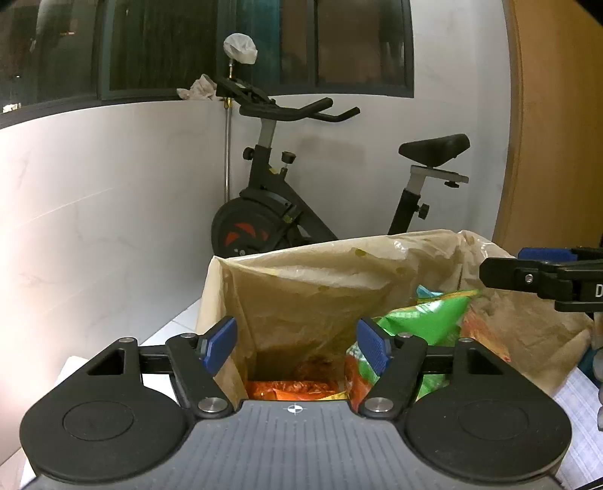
<question>Estimate how far the plastic-lined box at (302, 271) lies from the spot at pixel (213, 163) in the physical scene. I need it in cm.</question>
<answer>They're about 124.7 cm apart.</answer>
<question>Estimate how far the spot at pixel (204, 198) lies from the spot at pixel (473, 239) in the physical scene. I need it in cm.</question>
<answer>They're about 125.8 cm apart.</answer>
<question>Estimate how far the spot at pixel (466, 153) lies from the spot at pixel (192, 217) in the physical scene. I need it in cm.</question>
<answer>They're about 124.5 cm apart.</answer>
<question>Estimate how far the spot at pixel (432, 208) lies from the spot at pixel (379, 109) in the physical scene. I need it in cm.</question>
<answer>They're about 47.7 cm apart.</answer>
<question>Which is closest to the camera between the plastic-lined box at (302, 271) and the spot at pixel (466, 153)?</question>
<answer>Going with the plastic-lined box at (302, 271).</answer>
<question>How far away from the viewer does the spot at pixel (473, 239) sit, in cm?</question>
<answer>The camera is 28.1 cm from the spot at pixel (473, 239).</answer>
<question>Tell me how far into the scene the spot at pixel (192, 217) sits, measured from the camera. I need it in cm.</question>
<answer>Looks like 127.4 cm.</answer>
<question>Need the closer of the spot at pixel (213, 163) and the spot at pixel (432, 208) to the camera.</question>
<answer>The spot at pixel (432, 208) is in front.</answer>
